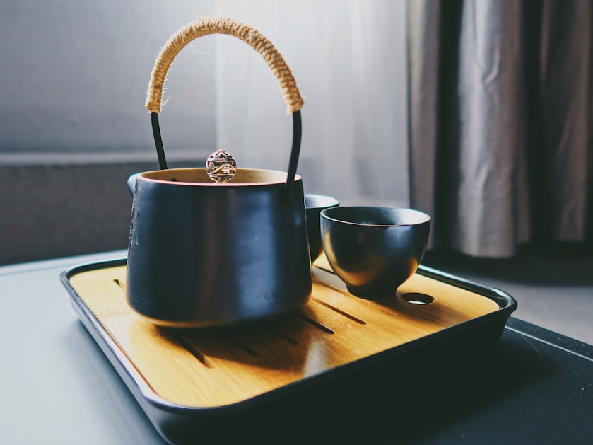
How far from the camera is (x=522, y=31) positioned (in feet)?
2.90

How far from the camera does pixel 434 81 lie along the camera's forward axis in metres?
0.91

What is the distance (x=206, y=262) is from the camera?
12.4 inches

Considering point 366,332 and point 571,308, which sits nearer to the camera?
point 366,332

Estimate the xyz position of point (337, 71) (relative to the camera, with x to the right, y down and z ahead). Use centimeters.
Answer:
(8, -30, 95)

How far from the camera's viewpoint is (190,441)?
0.86ft

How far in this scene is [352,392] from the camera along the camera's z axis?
311 millimetres

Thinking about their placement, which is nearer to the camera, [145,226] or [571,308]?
[145,226]

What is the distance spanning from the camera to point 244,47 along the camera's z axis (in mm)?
923

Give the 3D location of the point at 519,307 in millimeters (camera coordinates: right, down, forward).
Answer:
(345, 131, 735)

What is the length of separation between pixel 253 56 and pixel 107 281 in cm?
58

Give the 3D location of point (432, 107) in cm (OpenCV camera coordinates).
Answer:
(26, -22, 92)

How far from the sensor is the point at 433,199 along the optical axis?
94cm

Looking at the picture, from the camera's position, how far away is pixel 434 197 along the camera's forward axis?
946mm

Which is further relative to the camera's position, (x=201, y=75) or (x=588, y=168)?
(x=201, y=75)

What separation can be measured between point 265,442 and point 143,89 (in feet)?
3.14

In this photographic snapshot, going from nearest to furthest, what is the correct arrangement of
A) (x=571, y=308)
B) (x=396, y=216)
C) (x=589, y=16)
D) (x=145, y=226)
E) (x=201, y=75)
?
(x=145, y=226), (x=396, y=216), (x=571, y=308), (x=589, y=16), (x=201, y=75)

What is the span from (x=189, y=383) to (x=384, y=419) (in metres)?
0.12

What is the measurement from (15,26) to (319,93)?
1.94 feet

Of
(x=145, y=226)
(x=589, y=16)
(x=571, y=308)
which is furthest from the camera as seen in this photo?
(x=589, y=16)

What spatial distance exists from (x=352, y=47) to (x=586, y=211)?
58 cm

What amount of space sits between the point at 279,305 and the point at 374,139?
682 millimetres

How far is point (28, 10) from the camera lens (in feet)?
3.08
